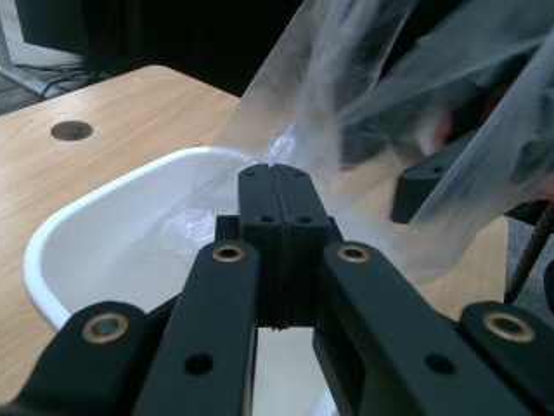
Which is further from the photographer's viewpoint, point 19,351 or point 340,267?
point 19,351

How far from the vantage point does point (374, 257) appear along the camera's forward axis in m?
0.078

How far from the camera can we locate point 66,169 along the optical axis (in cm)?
39.6

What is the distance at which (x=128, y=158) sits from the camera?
0.433 m

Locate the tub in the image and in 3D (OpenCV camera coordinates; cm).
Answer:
[96, 215], at (-7.9, 0.3, 15.8)

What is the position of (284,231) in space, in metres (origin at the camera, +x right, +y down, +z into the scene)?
(0.002, 0.005, 0.086)

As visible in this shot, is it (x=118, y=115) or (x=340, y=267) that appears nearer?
(x=340, y=267)

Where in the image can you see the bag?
(366,96)

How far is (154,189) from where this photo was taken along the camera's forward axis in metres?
0.185

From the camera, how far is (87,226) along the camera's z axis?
0.510 feet

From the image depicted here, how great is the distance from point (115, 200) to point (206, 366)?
0.434 ft

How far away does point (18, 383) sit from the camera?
0.232 m

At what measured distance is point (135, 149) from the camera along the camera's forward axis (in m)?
0.450

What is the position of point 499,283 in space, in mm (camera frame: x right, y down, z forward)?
(228, 78, 404)

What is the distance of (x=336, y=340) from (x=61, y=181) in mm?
389

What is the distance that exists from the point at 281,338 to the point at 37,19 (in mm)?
1979

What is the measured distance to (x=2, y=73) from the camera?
1.646m

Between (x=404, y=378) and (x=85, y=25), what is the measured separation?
192.6cm

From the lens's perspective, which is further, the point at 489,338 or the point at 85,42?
the point at 85,42
